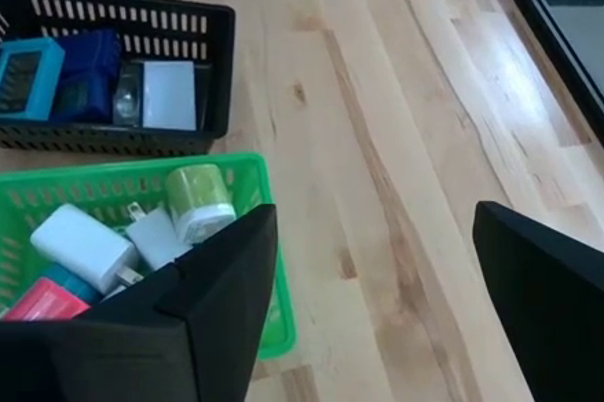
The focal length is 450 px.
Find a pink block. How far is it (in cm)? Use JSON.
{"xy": [44, 300], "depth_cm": 21.1}
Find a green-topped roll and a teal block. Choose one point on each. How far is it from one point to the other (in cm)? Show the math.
Green-topped roll: at (200, 194), depth ≈ 23.9 cm
Teal block: at (25, 75), depth ≈ 27.9 cm
Gap in the image plane ≈ 14.3 cm
Depth gap = 27.9 - 23.9 = 4.0 cm
Total distance = √(gap in the image plane² + depth gap²) = √(14.3² + 4.0²) = 14.8 cm
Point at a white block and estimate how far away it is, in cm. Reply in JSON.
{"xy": [168, 92], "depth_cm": 31.9}
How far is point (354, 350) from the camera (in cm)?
27.9
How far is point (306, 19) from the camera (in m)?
0.41
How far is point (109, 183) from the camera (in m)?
0.25
